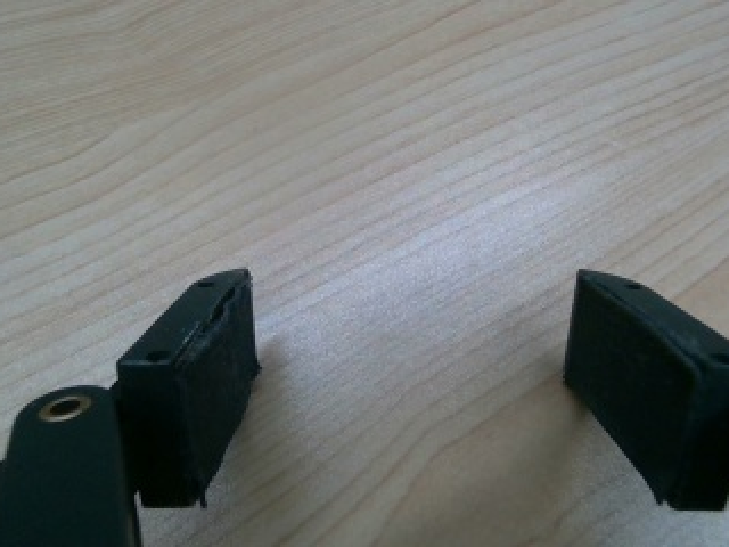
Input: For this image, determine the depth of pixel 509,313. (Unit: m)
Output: 0.113 meters
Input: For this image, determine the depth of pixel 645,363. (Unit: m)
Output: 0.072 meters
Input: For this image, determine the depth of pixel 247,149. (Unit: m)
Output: 0.139 meters
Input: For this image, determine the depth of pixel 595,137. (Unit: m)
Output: 0.140 meters
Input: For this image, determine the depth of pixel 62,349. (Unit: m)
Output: 0.110 meters
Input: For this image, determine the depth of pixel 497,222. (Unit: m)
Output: 0.125 meters
